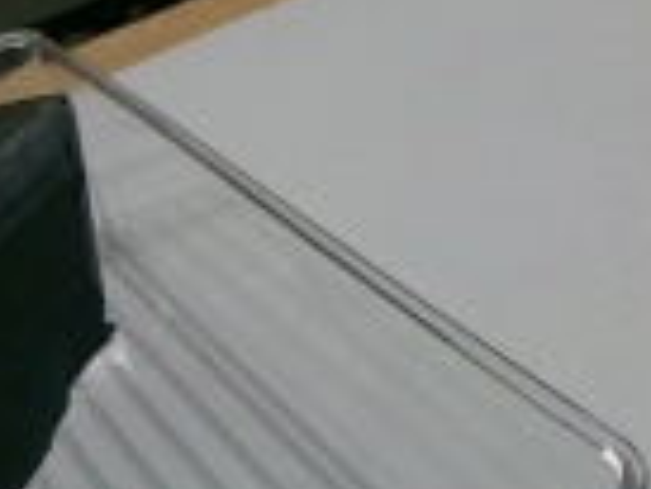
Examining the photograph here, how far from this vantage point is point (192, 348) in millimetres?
292

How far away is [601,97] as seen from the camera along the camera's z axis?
369mm

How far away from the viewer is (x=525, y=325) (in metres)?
0.274

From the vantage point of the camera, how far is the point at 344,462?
0.247 metres

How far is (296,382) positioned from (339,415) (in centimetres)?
1.8

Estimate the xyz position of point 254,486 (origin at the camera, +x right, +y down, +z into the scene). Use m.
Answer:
(-0.015, 0.055, 0.246)

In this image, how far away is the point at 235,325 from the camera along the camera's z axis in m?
0.295

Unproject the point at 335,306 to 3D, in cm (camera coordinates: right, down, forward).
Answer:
(0.3, 1.2, 21.2)

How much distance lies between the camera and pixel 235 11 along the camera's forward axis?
565 millimetres

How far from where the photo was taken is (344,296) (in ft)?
0.670

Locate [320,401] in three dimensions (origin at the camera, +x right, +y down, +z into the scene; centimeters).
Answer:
(0.0, 3.9, 26.3)

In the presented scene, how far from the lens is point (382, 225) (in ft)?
1.079

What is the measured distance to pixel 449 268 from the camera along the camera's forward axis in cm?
30.3
